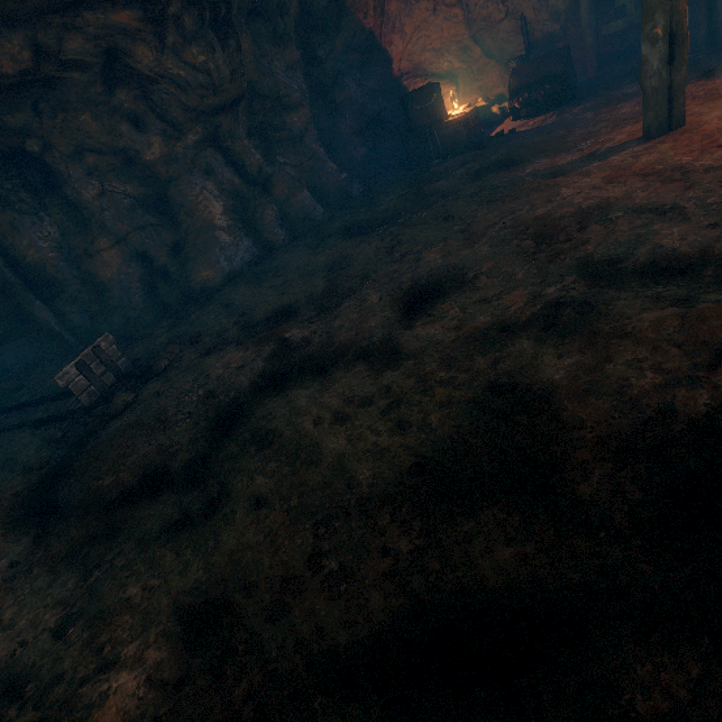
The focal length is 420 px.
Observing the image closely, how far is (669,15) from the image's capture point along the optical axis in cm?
562

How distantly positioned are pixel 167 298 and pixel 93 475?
564 centimetres

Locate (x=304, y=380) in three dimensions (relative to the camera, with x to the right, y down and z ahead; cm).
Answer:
(-62, 22, 474)

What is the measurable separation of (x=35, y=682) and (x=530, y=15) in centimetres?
1763

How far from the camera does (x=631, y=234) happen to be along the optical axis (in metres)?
4.34

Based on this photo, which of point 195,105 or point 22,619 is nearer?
point 22,619

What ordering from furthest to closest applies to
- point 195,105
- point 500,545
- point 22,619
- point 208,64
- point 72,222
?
1. point 72,222
2. point 195,105
3. point 208,64
4. point 22,619
5. point 500,545

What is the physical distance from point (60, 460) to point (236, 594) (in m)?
4.09

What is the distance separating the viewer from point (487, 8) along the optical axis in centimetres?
1288

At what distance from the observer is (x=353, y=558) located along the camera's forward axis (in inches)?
106

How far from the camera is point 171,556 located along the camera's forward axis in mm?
3393

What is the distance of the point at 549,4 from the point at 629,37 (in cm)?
258

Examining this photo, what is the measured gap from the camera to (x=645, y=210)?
4.57 meters

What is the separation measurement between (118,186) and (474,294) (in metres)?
8.80

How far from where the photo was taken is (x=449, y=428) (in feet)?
10.6

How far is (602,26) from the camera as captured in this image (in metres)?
11.4

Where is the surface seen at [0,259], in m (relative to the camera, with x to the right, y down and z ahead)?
(-7.20, -2.04, 8.62)

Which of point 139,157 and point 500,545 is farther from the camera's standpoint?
point 139,157

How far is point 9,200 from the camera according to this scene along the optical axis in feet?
28.2

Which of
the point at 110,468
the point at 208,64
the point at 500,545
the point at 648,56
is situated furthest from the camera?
the point at 208,64

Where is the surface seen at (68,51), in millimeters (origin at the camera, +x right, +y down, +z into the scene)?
(-4863, -5164, 7100)

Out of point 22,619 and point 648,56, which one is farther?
point 648,56

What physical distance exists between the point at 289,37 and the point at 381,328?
9.84 metres
